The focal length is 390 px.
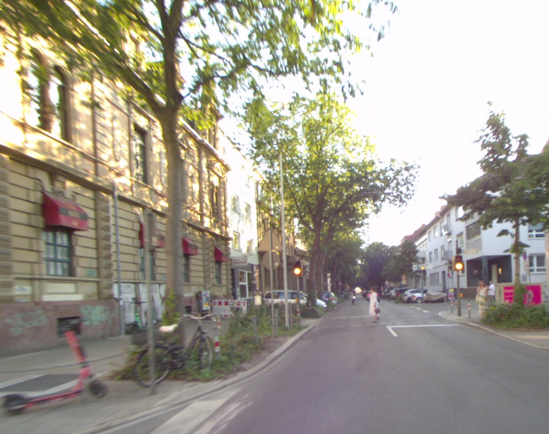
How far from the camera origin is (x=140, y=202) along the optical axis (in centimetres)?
1730

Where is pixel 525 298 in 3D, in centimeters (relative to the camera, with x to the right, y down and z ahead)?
(1034, 317, 1403)

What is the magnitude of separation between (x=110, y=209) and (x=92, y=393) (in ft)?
34.5

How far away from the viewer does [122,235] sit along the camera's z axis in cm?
1588

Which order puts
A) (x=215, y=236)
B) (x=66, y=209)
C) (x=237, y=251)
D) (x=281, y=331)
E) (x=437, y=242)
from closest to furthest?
(x=66, y=209) → (x=281, y=331) → (x=215, y=236) → (x=237, y=251) → (x=437, y=242)

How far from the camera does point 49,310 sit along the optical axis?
11725mm

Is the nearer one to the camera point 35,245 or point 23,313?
point 23,313

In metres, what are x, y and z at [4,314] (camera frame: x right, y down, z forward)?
(-6.17, 2.42, 10.40)

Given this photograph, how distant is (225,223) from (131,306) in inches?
482

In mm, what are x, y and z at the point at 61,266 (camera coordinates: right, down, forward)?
(-6017, 1599, 12912)

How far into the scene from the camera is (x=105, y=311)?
13.9 meters

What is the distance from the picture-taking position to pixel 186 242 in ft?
66.3

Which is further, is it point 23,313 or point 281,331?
point 281,331

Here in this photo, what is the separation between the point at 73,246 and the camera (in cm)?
1328

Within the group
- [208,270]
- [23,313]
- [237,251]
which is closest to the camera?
[23,313]

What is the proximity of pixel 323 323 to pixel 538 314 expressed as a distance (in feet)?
35.5

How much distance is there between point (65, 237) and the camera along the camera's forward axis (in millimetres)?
13221

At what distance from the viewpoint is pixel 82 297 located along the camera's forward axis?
13277 millimetres

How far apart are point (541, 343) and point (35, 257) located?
45.8 ft

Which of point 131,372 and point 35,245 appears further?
point 35,245

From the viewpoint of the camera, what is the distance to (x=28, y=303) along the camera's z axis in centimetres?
1135

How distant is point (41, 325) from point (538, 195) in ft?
50.9

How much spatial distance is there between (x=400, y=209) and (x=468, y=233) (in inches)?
680
